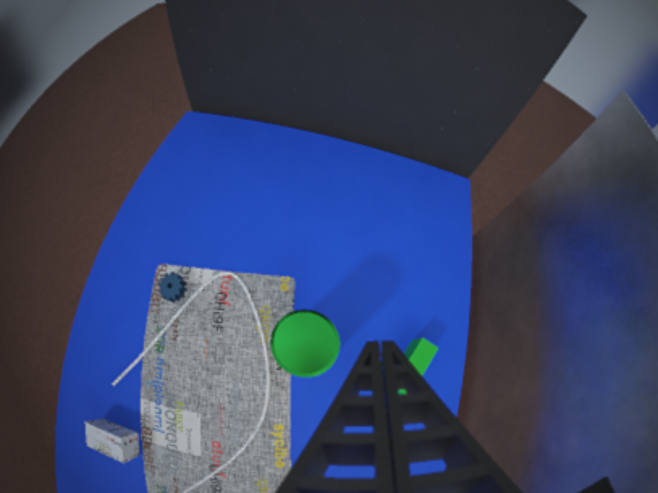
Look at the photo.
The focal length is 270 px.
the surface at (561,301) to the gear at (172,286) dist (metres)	0.599
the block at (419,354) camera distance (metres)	0.322
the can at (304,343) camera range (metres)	0.241
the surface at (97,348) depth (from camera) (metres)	0.310
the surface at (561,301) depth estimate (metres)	0.317
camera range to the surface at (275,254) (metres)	0.403
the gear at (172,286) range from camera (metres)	0.348
